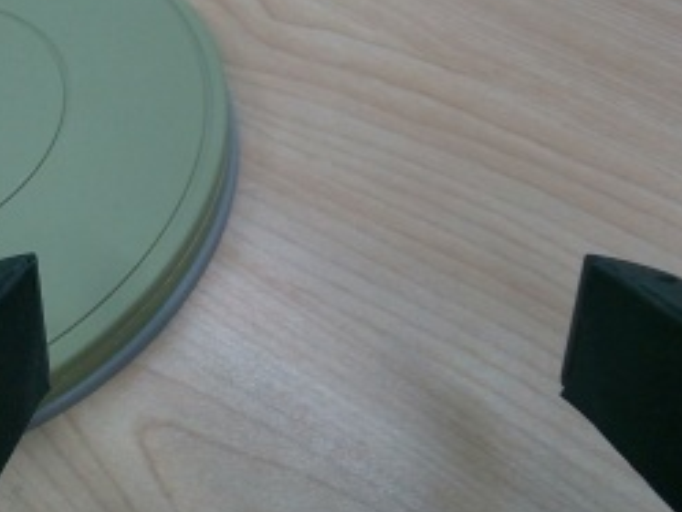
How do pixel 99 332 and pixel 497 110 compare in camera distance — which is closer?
pixel 99 332

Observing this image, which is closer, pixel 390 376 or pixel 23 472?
pixel 23 472

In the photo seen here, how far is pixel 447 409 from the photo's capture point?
0.430 ft

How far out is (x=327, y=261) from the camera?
0.473ft

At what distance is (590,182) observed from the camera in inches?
6.54

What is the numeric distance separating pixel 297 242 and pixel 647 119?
4.24 inches

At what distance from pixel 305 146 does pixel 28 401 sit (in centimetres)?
10.1

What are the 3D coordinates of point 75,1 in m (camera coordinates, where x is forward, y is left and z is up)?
(0.157, 0.075, 0.072)

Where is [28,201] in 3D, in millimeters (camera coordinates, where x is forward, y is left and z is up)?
(126, 71, 12)

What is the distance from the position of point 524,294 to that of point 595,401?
56 millimetres

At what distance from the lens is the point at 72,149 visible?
0.439 feet

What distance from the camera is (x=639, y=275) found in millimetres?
88

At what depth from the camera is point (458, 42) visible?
187 millimetres

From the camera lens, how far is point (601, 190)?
6.51 inches

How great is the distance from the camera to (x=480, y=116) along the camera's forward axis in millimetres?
173

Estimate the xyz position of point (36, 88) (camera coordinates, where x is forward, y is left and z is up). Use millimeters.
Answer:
(140, 77, 42)

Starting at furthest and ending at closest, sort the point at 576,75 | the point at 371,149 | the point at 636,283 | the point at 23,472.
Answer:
the point at 576,75
the point at 371,149
the point at 23,472
the point at 636,283

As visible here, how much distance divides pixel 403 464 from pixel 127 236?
0.075 metres

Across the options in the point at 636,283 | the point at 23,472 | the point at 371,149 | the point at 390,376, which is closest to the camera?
the point at 636,283

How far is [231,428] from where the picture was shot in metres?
0.122

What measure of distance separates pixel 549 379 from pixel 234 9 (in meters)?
0.138

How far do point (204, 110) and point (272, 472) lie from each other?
85mm

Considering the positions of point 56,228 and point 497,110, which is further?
point 497,110
